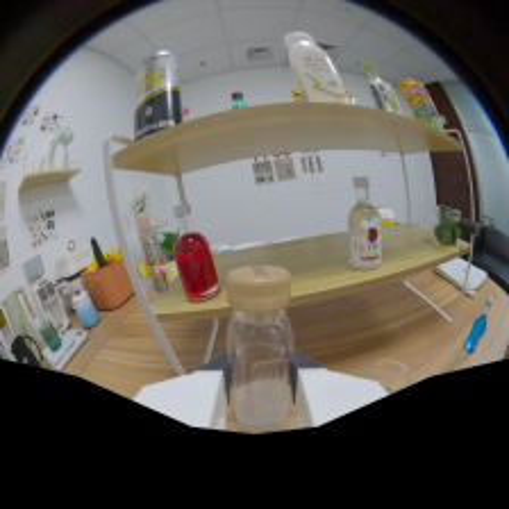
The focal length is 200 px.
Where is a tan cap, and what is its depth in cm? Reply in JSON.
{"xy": [257, 287], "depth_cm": 8.7}
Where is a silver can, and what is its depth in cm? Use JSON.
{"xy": [151, 103], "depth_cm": 12.7}
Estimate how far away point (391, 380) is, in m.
0.15
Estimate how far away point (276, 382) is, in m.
0.10
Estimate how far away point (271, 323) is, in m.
0.09
